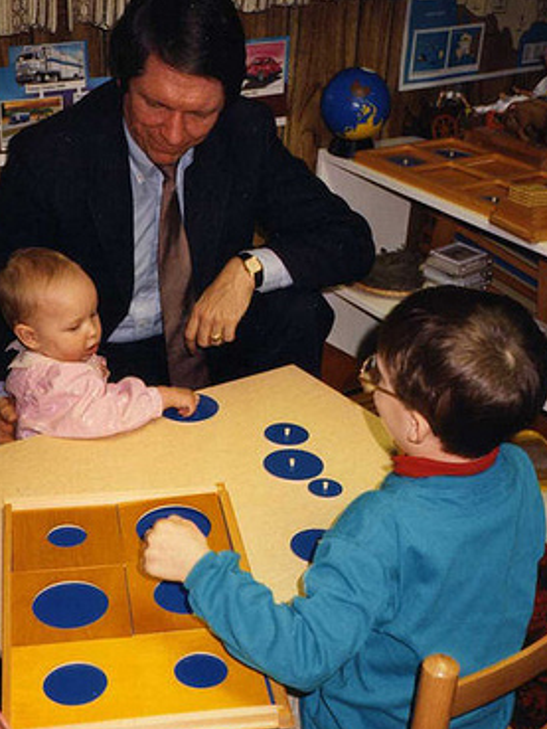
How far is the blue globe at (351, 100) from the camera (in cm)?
281.6
